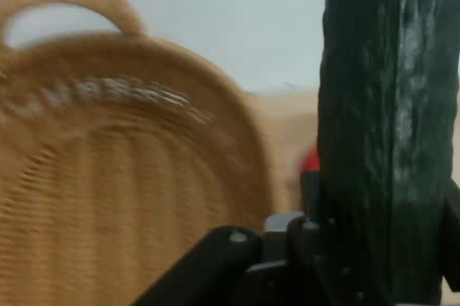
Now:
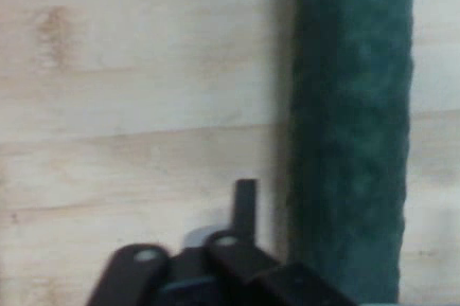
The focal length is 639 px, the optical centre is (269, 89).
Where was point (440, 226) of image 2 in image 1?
out of view
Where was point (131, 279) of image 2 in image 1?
on the gripper
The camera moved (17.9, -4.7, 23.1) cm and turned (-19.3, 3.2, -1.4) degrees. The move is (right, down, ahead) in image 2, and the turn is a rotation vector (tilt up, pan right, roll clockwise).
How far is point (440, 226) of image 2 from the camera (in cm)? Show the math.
In image 1: out of view, so can't triangulate
Depth ~ 22.7 cm
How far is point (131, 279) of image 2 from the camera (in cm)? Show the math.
In image 1: it moves with the camera, so can't triangulate
Depth ~ 11.8 cm
